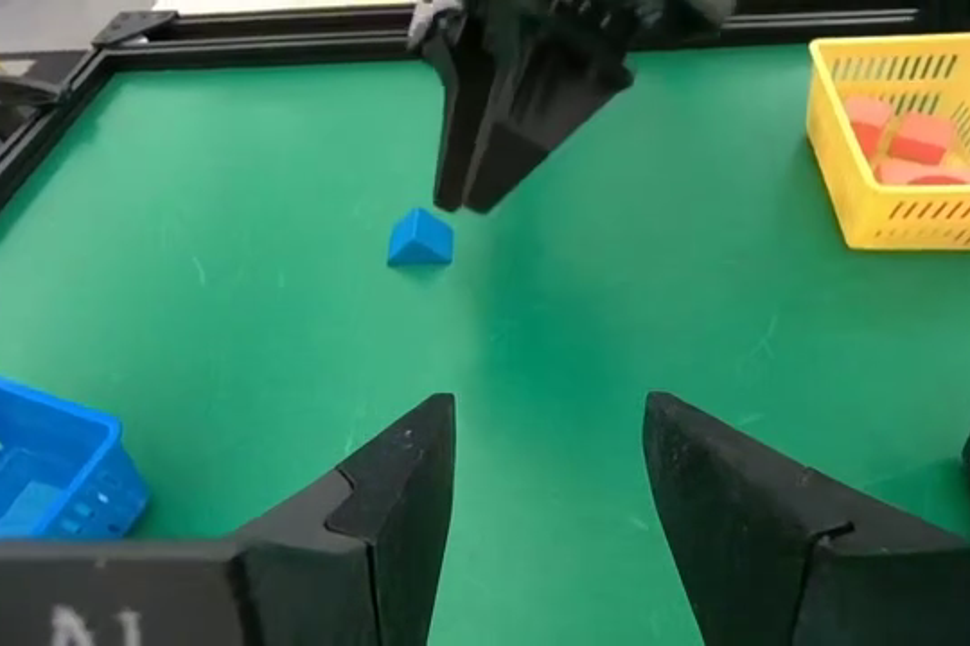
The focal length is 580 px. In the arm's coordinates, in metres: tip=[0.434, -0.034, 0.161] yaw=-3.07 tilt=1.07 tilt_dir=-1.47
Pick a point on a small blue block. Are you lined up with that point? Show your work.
Small blue block: at (423, 241)
Going straight down, the gripper lands at: (542, 642)
Gap right in the image: about -0.060 m
Gap up in the image: about 0.212 m
Image right, in the arm's axes = (cos(yaw), sin(yaw)) = (cos(-3.07), sin(-3.07)) = (-0.997, -0.072)
Image up, in the arm's axes = (-sin(yaw), cos(yaw)) = (0.072, -0.997)
Move = gap right * image right + gap up * image up = -0.060 * (-0.997, -0.072) + 0.212 * (0.072, -0.997) = (0.075, -0.207) m
Target = tip + move = (0.434, -0.034) + (0.075, -0.207) = (0.509, -0.241) m
Length of the move = sqrt(0.075^2 + (-0.207)^2) = 0.220 m
Lined up (within 0.02 m)? 0.220 >= 0.02, so no
